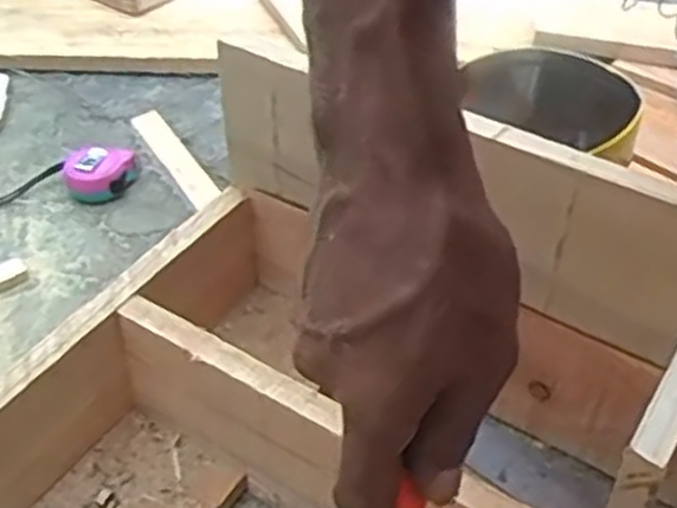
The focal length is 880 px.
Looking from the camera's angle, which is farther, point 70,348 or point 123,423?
point 123,423

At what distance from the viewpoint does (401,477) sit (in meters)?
0.315

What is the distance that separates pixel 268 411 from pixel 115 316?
0.117m

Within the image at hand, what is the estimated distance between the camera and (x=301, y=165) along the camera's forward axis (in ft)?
1.946

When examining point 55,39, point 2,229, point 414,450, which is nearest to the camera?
point 414,450

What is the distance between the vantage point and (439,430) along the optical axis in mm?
308

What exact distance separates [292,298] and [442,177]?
0.415 m

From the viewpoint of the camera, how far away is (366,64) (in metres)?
0.274

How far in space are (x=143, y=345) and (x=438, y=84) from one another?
0.337 metres

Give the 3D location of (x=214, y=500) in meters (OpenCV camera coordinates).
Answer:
(-0.080, 0.158, 0.567)

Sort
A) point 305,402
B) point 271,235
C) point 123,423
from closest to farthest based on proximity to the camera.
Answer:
point 305,402, point 123,423, point 271,235

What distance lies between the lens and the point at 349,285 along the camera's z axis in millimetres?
289

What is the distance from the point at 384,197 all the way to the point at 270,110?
31.3 centimetres

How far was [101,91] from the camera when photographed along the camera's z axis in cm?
93.4

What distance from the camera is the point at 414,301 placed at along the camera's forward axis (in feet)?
0.916

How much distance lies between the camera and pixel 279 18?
39.59 inches

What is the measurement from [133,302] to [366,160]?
31.5 centimetres

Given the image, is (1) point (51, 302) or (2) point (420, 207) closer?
(2) point (420, 207)

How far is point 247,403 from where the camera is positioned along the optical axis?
0.523 meters

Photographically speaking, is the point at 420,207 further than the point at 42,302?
No

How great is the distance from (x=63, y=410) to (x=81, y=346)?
0.043 metres

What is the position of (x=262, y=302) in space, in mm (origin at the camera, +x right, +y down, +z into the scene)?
(-59, 37, 681)

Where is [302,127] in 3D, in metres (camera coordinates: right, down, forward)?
(-0.023, -0.082, 0.573)
